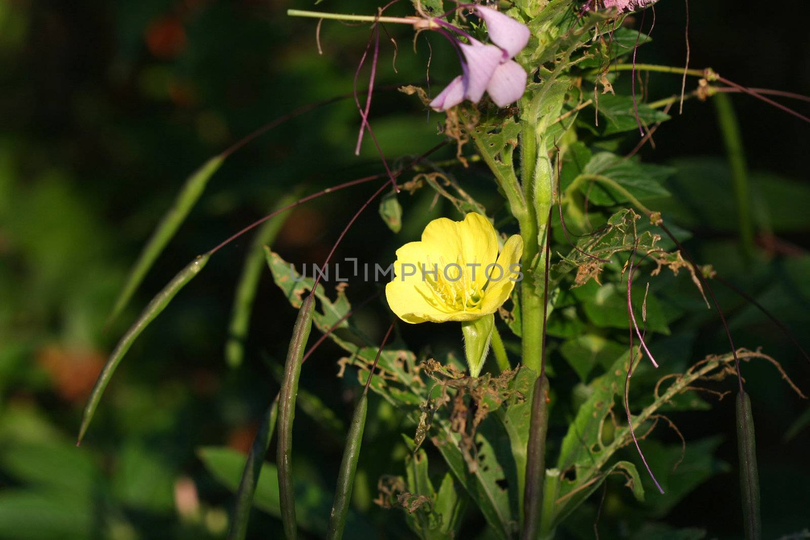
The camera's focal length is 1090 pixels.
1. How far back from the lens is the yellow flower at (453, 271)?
329 mm.
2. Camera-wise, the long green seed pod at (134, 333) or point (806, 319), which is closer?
The long green seed pod at (134, 333).
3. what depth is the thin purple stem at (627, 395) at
346 mm.
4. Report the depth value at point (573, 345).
369 mm.
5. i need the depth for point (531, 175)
315 mm.
